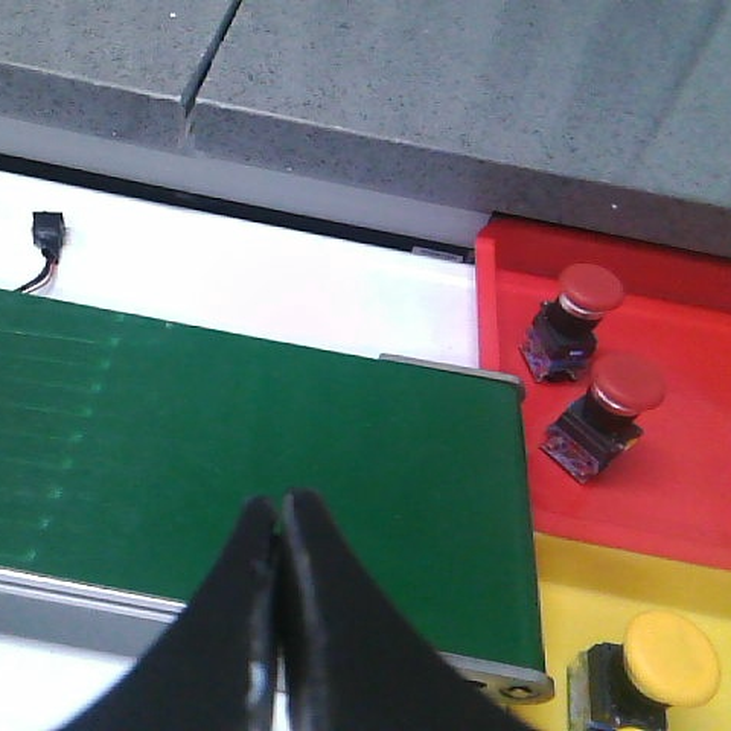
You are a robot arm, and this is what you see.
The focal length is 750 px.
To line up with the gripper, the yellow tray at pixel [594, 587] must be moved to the left in this image.
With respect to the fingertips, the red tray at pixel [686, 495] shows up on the right side of the frame.
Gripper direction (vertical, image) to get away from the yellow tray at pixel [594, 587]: up.
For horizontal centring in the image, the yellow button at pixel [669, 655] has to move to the left.
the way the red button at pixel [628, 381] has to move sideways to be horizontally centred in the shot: left.
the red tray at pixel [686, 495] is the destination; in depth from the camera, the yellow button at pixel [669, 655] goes farther
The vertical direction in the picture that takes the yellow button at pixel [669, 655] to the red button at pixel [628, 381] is up.
